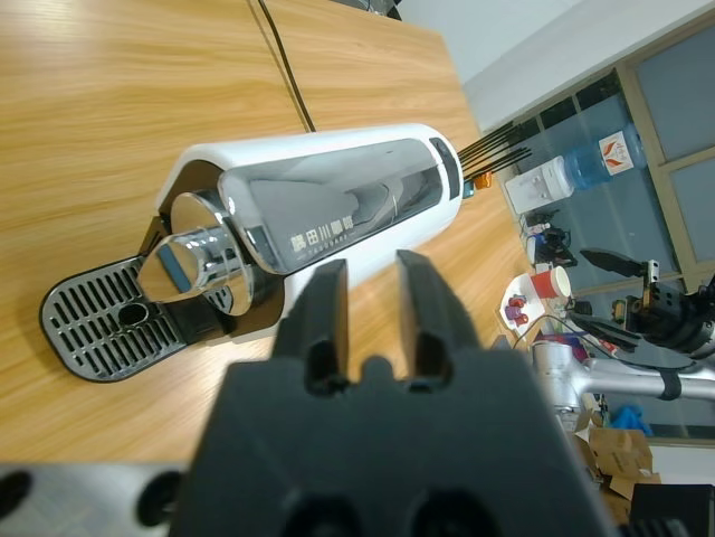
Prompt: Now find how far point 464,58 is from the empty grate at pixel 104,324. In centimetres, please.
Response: Straight line: 241 cm.

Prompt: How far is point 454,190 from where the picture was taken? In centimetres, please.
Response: Approximately 26 cm.

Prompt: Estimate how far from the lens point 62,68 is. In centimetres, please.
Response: Estimated at 27 cm.

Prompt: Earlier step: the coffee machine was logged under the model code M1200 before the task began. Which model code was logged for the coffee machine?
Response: The coffee machine was logged under model code M1200.

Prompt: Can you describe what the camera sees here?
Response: A white and dark coffee machine with a slotted black drip tray sits on a light wooden table, with a dark two-fingered gripper in front of it. In the background there is a robot arm, a water dispenser with a blue bottle, a red and white cup and some cardboard boxes. The machine and the room appear turned sideways in the view.

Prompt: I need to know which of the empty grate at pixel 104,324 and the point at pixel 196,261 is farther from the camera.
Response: The empty grate sits farther back.

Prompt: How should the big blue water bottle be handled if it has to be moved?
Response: Keep it upright and support its weight.

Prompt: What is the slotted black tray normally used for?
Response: Catching drips under a cup.

